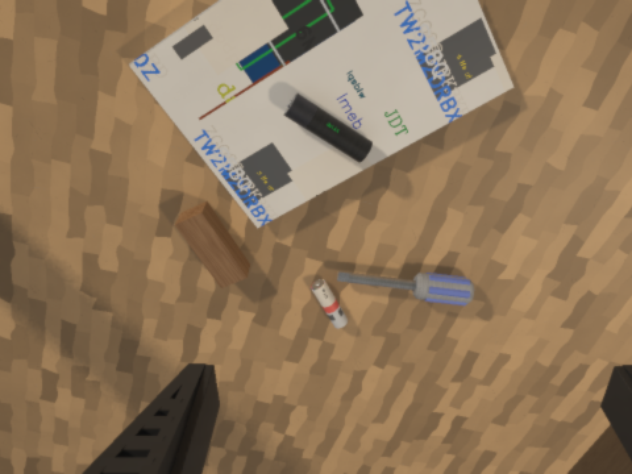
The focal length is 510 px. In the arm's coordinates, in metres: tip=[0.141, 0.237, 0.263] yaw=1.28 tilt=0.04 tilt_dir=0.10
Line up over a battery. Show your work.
Battery: pixel (328, 128)
Spot straight below the gripper: (358, 82)
Error right in the picture ~ -0.021 m
Error up in the picture ~ -0.027 m
Picture right, in the arm's axes = (cos(yaw), sin(yaw)) = (cos(1.28), sin(1.28)) = (0.287, 0.958)
Picture up, in the arm's axes = (-sin(yaw), cos(yaw)) = (-0.958, 0.287)
Move = error right * picture right + error up * picture up = -0.021 * (0.287, 0.958) + (-0.027) * (-0.958, 0.287) = (0.020, -0.028) m
Goal = tip + move = (0.141, 0.237) + (0.020, -0.028) = (0.161, 0.209) m
Length of the move = sqrt(0.020**2 + (-0.028)**2) = 0.034 m
Already lined up (within 0.02 m)? 0.034 >= 0.02, so no
